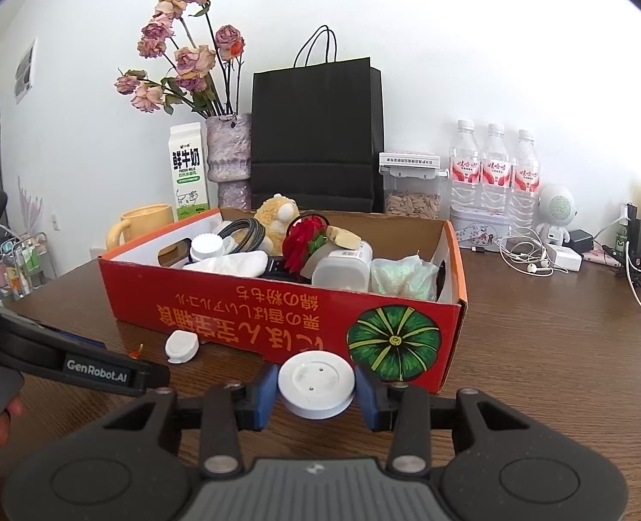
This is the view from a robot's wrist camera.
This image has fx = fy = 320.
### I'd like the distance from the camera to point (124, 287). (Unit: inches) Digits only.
10.4

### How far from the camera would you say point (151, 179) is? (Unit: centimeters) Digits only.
89.5

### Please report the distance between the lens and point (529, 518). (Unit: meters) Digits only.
0.031

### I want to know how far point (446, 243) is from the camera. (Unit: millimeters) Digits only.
310

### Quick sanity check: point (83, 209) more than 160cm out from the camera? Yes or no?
no

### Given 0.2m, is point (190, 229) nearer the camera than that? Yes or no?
no

